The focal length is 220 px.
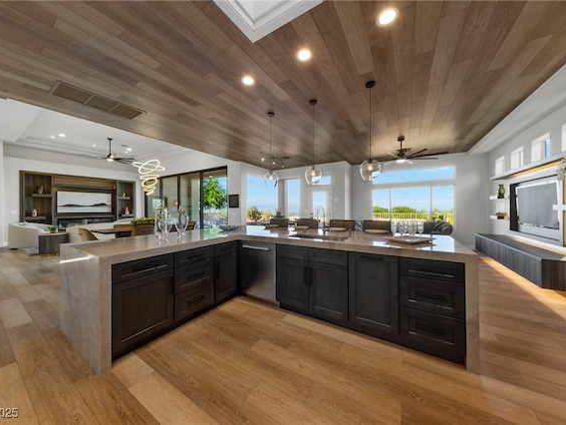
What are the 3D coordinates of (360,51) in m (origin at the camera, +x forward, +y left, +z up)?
(2.18, -0.77, 1.61)

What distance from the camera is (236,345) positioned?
6.61 ft

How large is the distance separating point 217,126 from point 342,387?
4183 millimetres

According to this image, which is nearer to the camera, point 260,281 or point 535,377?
point 535,377

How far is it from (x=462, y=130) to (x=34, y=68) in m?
6.86

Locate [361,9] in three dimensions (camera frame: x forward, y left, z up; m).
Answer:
(1.71, -0.61, 1.59)

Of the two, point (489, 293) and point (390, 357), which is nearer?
point (390, 357)

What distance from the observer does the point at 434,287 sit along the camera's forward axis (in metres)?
1.84

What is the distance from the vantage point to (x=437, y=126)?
4.36m

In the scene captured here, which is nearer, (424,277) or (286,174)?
(424,277)

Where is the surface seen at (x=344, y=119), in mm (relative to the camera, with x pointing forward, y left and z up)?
(3864, -1081, 1653)

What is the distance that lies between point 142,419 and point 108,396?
372mm

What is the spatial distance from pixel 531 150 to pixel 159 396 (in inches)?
269

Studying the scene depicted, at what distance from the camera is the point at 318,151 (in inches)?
241

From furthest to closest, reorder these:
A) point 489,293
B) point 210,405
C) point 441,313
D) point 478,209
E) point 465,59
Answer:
point 478,209
point 489,293
point 465,59
point 441,313
point 210,405

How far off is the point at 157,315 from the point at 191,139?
3913 millimetres

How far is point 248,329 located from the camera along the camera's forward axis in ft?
7.46

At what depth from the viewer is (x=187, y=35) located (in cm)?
191

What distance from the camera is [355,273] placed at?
2213 mm

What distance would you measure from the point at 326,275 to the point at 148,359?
1789mm

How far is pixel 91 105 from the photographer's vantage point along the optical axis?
3.05 meters

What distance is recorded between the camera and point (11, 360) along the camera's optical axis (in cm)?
175

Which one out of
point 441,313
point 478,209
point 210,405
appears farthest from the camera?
point 478,209
